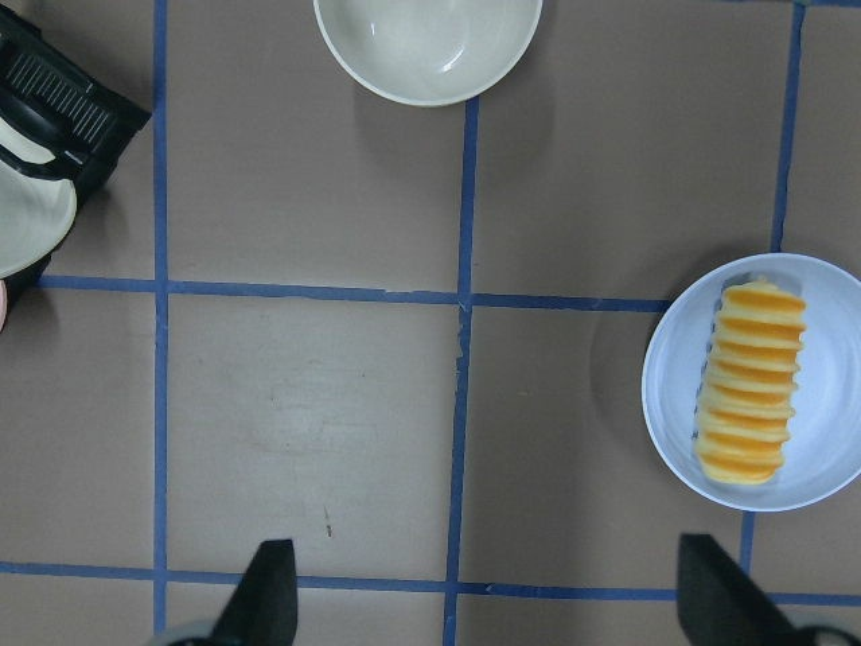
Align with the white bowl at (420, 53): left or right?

Left, I think.

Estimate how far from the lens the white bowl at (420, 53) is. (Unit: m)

About 0.465 m.

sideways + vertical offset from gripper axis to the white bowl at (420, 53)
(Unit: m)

Move the gripper 0.025 m to the left and 0.224 m up.

